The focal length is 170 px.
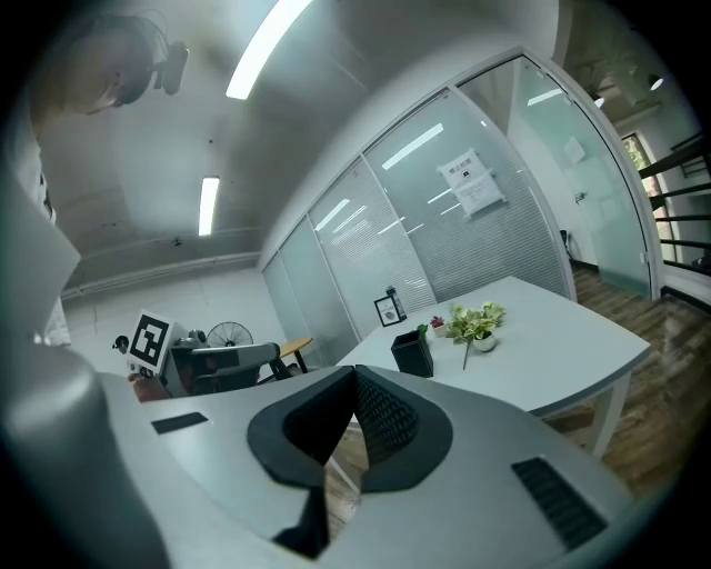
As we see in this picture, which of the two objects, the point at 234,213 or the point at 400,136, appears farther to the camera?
the point at 234,213

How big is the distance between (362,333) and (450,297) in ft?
3.807

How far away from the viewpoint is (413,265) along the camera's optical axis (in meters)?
1.489

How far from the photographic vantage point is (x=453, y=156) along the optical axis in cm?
105.5

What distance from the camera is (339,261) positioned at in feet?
6.785

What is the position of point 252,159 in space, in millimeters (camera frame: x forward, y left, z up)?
(1902, 1527, 1849)

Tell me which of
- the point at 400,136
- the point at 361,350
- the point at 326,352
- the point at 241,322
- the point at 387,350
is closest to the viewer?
the point at 387,350

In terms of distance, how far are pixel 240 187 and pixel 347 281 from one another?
2428 millimetres

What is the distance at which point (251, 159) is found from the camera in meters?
1.890

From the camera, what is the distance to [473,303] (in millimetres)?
786

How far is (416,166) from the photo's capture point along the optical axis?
127.0 cm

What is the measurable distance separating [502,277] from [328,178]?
214.7 centimetres

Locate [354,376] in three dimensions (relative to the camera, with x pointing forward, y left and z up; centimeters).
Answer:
(10.2, 0.1, -6.0)

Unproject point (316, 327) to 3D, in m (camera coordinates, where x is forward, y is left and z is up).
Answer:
(2.714, 0.670, -0.716)

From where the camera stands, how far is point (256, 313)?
345.0 cm

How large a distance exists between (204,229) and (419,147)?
3.080 metres

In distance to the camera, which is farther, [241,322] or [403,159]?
[241,322]

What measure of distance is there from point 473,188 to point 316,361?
11.166 feet

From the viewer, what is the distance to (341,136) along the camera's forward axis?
1654 mm

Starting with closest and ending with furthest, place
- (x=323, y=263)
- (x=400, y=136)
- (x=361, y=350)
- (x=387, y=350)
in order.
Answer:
(x=387, y=350)
(x=361, y=350)
(x=400, y=136)
(x=323, y=263)

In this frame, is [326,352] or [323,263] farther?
[326,352]

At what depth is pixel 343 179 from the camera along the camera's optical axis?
1.779 metres

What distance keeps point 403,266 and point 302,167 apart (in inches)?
83.10
